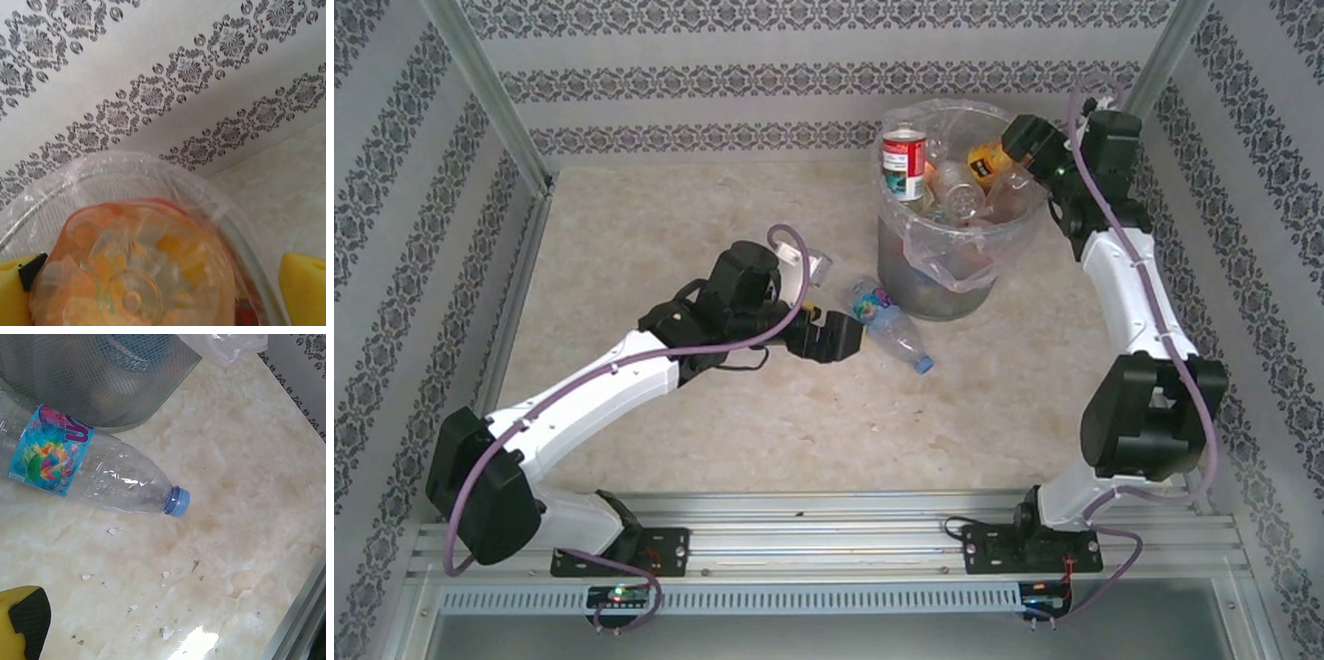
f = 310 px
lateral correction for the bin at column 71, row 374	Left.
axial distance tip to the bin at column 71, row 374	0.210m.
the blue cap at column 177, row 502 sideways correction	Left by 0.023m.
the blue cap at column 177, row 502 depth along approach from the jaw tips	0.208m.
